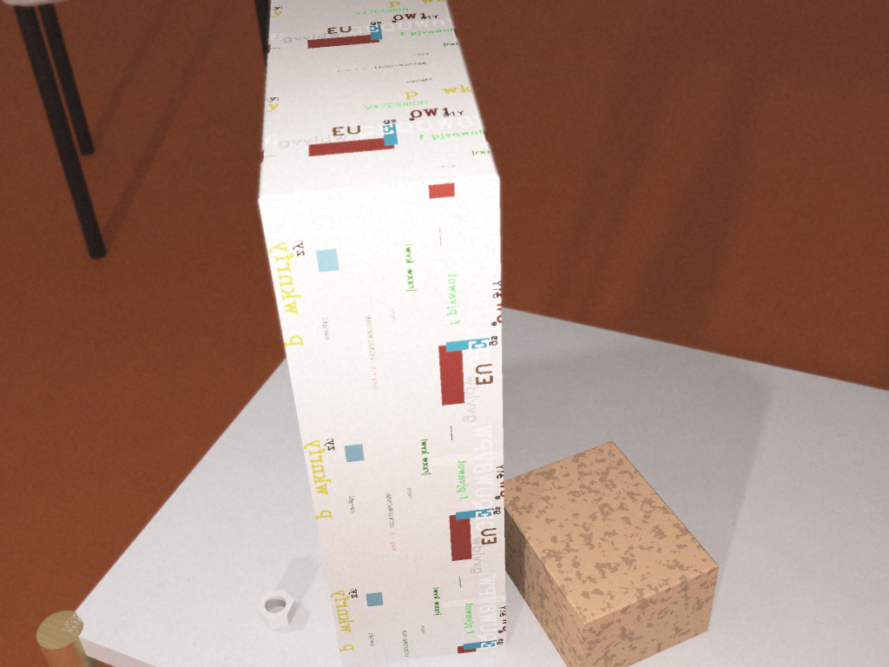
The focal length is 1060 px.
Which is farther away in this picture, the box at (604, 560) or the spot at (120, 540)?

spot at (120, 540)

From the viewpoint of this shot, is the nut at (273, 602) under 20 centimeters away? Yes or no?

no

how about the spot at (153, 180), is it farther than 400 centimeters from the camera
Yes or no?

no

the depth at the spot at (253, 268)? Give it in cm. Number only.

171.5

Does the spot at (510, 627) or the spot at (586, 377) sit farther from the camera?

spot at (586, 377)

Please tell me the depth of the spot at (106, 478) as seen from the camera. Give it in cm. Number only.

135.7

